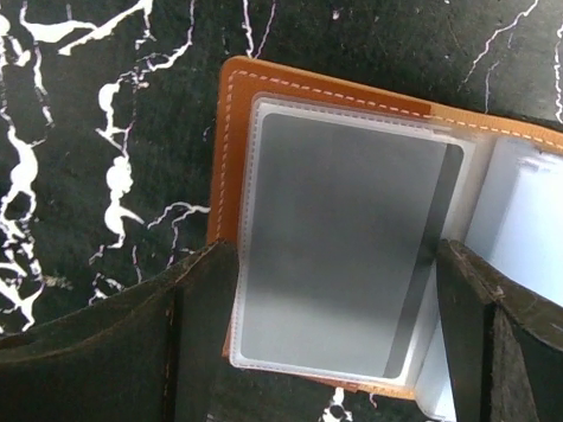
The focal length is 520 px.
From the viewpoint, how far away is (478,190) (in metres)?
0.136

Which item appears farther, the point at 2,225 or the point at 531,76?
the point at 2,225

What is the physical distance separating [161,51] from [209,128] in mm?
25

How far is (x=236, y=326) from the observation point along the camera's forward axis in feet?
0.560

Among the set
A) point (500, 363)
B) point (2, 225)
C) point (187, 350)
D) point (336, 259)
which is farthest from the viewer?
point (2, 225)

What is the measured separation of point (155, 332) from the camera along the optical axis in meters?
0.095

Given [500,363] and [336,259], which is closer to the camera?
[500,363]

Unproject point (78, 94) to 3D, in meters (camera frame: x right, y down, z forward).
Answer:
(-0.060, -0.035, 0.163)

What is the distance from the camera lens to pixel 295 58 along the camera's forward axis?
0.455 feet

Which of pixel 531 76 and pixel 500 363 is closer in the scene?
pixel 500 363

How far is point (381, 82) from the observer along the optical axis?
134mm

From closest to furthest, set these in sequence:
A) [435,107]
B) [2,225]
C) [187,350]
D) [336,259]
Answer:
[187,350] → [435,107] → [336,259] → [2,225]

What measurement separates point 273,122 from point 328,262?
0.045m

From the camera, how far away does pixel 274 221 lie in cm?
15.1

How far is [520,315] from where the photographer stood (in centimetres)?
8.2

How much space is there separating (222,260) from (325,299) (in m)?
0.038

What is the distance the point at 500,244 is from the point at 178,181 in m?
0.099

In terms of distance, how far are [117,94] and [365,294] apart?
95 mm

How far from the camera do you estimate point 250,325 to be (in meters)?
0.170

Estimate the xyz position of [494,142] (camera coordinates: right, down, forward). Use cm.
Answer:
(5.7, -1.8, 13.0)

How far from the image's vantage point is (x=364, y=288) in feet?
0.513

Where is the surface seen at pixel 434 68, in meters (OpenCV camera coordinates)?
(0.040, -0.037, 0.129)
